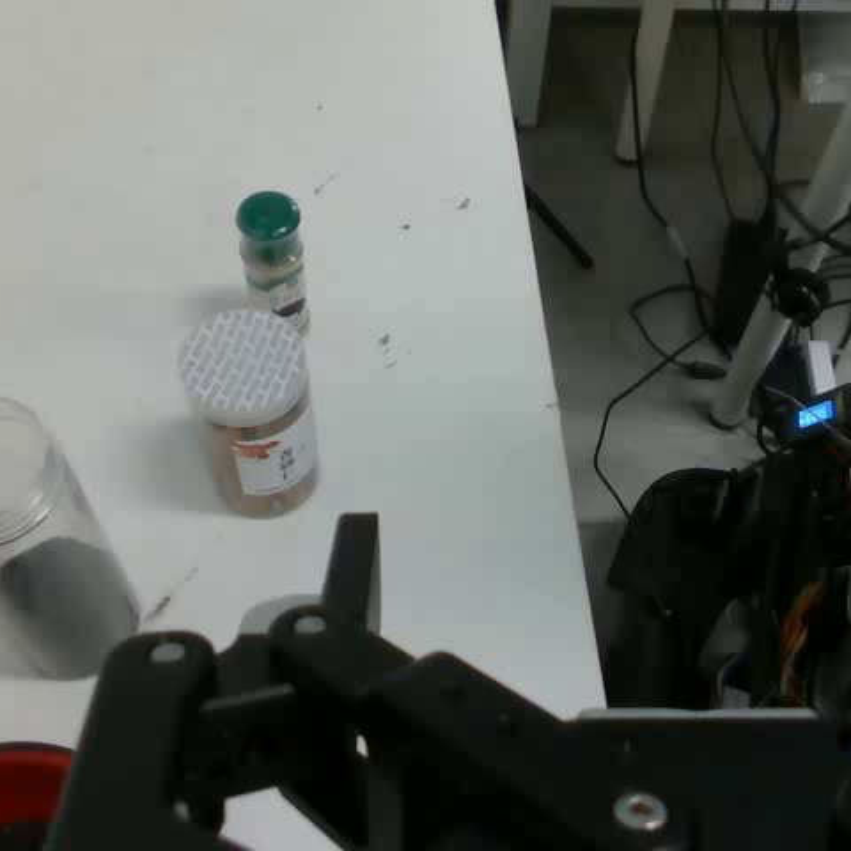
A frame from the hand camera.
### Report x, y, z in m for the small bottle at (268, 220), relative to the camera, with axes x forward, y right, z up.
(0.609, -0.098, 0.116)

### Roughly where is the spice jar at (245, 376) relative to the camera, in m? Use x forward, y right, z up for the axes and give x, y, z.
(0.533, -0.097, 0.024)

